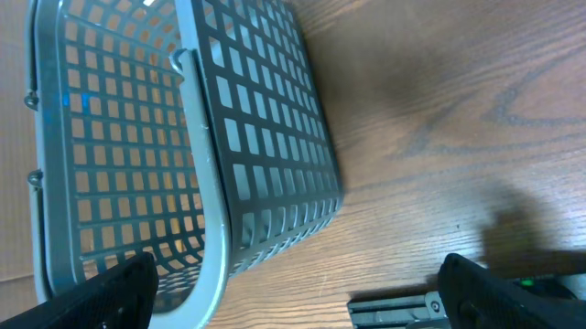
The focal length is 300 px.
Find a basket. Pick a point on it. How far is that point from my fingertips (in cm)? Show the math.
Where the fingertips would meet: pixel (292, 270), depth ≈ 9.5 cm
Basket: pixel (226, 174), depth ≈ 17.3 cm
Ahead = object depth - fingertip depth = 17.3 - 9.5 = 7.8 cm
Right of the fingertips ≈ -3.9 cm
Down from the fingertips ≈ -2.8 cm
Total distance = √(ahead² + right² + down²) = √(7.8² + (-3.9)² + (-2.8)²) = 9.2 cm
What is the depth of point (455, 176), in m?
0.344
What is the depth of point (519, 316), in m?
0.060
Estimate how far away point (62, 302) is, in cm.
6.4
